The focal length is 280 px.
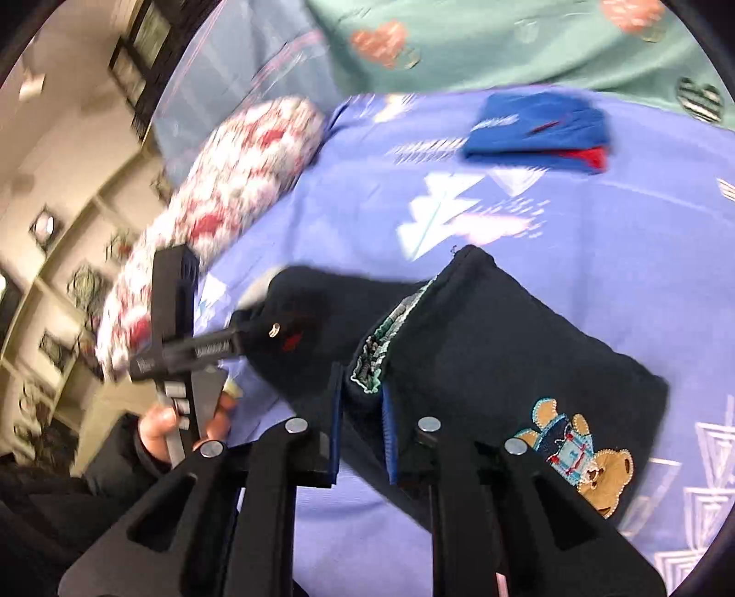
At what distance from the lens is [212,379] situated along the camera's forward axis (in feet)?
0.735

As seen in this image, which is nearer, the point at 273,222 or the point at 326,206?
the point at 326,206

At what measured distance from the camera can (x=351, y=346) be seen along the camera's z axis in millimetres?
263

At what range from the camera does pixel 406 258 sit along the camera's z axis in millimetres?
330

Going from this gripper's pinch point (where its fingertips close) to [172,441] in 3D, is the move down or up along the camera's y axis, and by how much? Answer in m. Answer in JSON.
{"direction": "down", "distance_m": 0.096}

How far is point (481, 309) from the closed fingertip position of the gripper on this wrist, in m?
0.093

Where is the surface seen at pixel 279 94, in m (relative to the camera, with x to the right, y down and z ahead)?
(-0.261, -0.641, 0.683)

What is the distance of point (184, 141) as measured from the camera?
1.071 metres

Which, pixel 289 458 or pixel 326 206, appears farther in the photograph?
pixel 326 206

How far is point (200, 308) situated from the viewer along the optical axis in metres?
0.480

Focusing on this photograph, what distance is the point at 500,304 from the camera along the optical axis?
0.565ft

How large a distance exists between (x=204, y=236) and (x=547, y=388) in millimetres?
618

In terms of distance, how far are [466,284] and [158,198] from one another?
2.547 m

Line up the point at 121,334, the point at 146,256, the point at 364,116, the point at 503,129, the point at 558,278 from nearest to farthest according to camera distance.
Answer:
the point at 558,278, the point at 503,129, the point at 121,334, the point at 146,256, the point at 364,116

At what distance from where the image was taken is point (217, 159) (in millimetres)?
630

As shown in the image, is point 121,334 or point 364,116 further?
point 364,116

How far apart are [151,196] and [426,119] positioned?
2329 mm

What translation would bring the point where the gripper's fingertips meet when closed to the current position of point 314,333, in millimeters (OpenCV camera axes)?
(-52, -3, 159)

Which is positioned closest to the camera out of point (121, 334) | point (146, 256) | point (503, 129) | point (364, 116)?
point (503, 129)

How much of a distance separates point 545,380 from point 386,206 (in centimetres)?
34.0

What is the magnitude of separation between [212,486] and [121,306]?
633mm

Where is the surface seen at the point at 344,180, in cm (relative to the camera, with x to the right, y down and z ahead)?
(-3.7, -23.0, 50.9)

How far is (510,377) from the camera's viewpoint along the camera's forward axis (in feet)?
0.466

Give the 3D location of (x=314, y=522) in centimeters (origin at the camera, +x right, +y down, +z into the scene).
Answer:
(-3.6, 16.4, 15.9)

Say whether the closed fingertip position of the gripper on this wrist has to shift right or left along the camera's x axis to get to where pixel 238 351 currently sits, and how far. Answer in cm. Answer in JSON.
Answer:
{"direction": "left", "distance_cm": 8.3}

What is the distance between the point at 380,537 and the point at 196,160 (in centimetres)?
109.2

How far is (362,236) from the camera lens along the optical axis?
393mm
